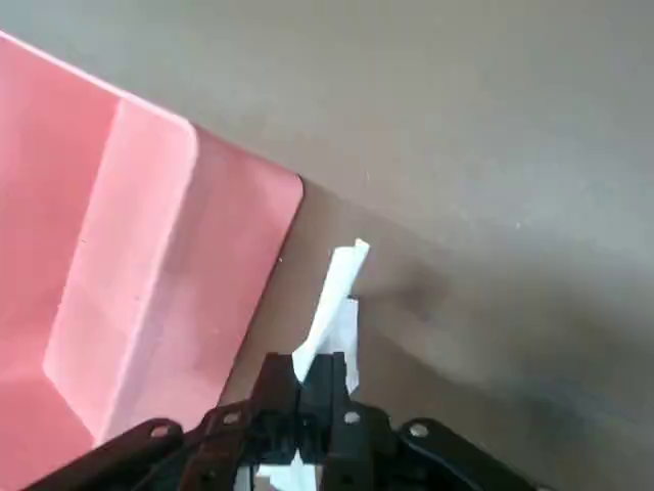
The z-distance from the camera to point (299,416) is 4.5 inches.
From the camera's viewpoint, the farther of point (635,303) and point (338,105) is point (338,105).
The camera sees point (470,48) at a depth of 8.3 inches.
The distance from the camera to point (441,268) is 8.5 inches.
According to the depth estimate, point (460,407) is 8.3 inches from the camera.
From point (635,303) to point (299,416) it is 6.2 inches.
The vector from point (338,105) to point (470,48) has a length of 3.2 inches.
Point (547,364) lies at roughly 7.5 inches from the camera.
